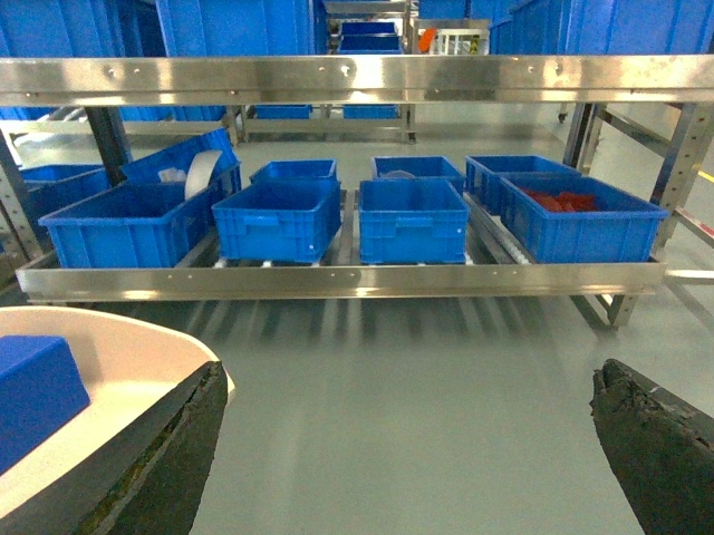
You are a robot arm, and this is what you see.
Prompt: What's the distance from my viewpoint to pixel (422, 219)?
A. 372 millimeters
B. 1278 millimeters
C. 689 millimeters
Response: B. 1278 millimeters

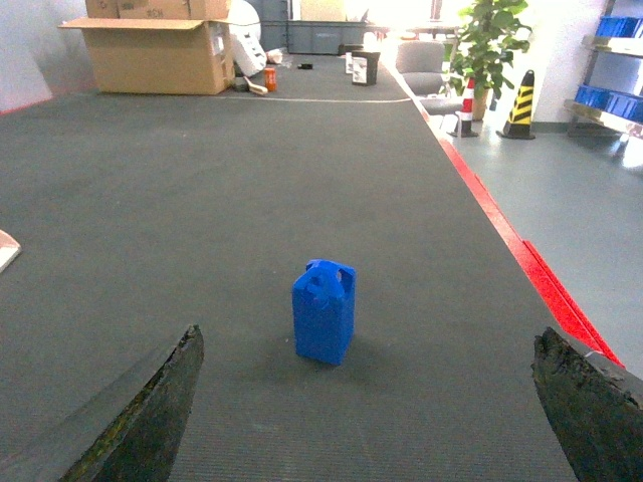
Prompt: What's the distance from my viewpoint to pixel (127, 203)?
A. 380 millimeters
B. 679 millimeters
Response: B. 679 millimeters

